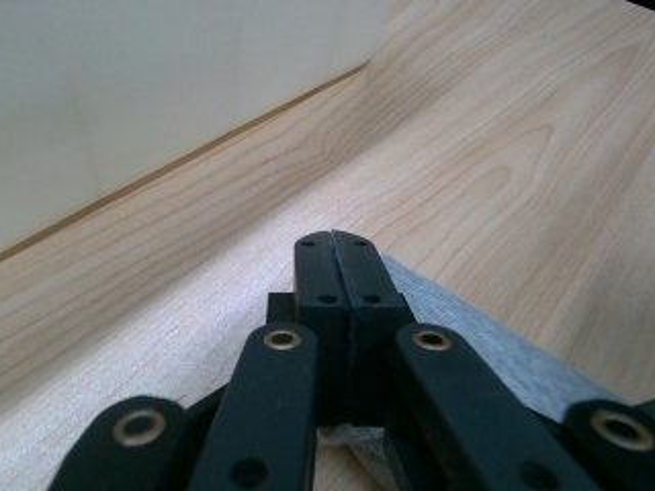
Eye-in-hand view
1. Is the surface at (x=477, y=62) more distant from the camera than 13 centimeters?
Yes
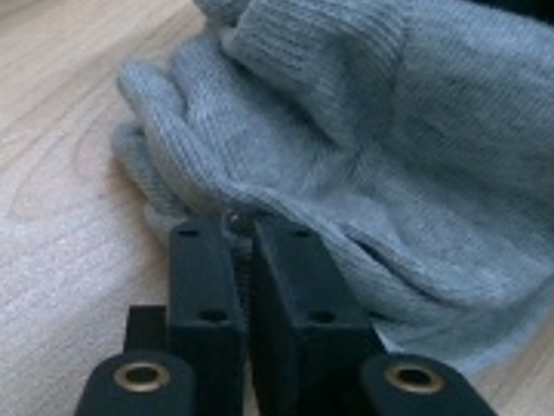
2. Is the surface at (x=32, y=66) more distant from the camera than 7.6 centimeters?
Yes
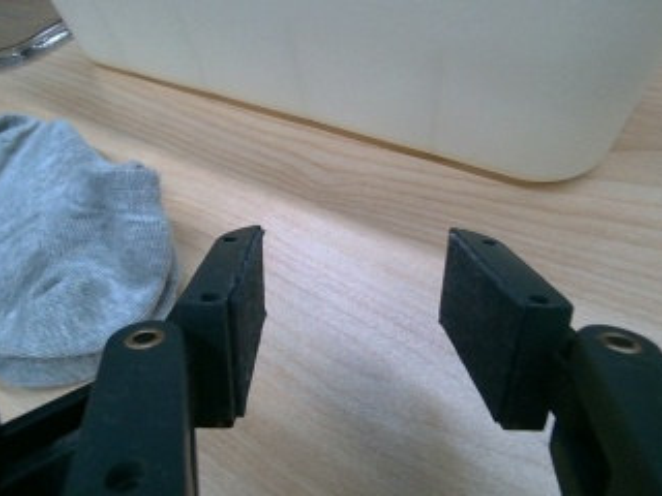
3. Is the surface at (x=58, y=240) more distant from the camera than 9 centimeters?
Yes
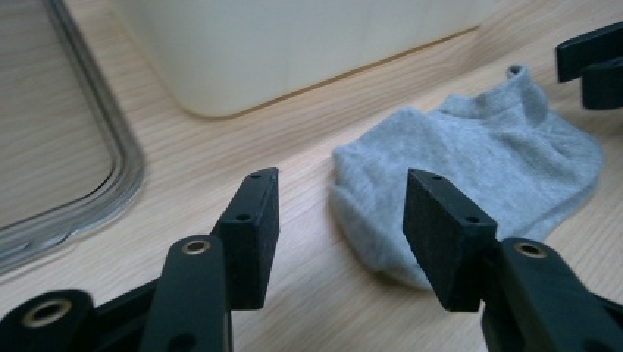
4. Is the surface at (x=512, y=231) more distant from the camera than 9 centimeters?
Yes
